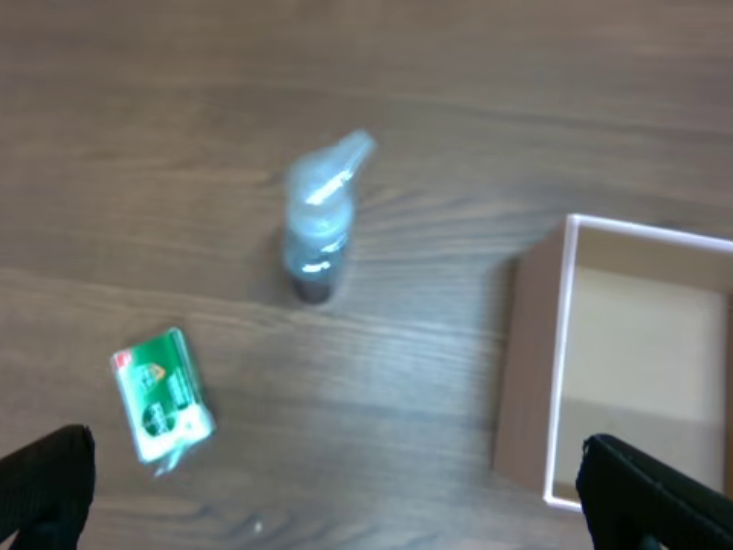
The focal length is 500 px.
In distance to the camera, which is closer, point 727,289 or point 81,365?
point 81,365

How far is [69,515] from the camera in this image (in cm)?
8.4

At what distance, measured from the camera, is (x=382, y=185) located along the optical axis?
0.452 metres

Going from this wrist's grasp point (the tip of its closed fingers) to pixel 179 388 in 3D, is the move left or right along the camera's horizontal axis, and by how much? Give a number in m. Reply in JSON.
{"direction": "left", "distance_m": 0.137}

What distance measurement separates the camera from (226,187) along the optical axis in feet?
1.450

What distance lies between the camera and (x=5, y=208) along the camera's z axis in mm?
424

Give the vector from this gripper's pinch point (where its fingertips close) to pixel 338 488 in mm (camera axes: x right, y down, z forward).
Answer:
(-17, 134, 294)

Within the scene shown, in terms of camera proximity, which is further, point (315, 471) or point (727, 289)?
point (727, 289)

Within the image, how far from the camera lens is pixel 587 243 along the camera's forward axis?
38.6 cm

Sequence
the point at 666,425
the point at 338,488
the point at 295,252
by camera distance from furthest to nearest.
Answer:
the point at 666,425 → the point at 338,488 → the point at 295,252

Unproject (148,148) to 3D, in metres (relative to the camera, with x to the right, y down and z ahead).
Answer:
(-0.201, -0.116, 0.446)

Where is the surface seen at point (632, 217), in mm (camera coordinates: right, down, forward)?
(241, -52, 461)

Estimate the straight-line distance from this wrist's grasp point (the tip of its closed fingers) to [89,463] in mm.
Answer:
47

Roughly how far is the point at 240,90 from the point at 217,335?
0.764 ft

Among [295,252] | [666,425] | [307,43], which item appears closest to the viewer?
[295,252]

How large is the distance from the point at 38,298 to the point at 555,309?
41.4cm

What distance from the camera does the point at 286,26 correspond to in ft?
1.594

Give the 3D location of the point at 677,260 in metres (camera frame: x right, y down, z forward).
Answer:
(0.239, -0.011, 0.393)

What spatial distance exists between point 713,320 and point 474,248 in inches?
8.45

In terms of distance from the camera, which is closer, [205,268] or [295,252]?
[295,252]

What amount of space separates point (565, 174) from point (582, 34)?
0.156 m

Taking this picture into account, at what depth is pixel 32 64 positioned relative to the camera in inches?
18.10

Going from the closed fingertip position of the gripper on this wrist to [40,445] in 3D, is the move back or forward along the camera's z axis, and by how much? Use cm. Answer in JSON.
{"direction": "back", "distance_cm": 1.7}

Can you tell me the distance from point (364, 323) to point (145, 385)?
0.590 feet

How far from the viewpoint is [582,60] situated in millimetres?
497

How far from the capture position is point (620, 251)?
393 mm

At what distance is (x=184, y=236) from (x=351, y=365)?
185mm
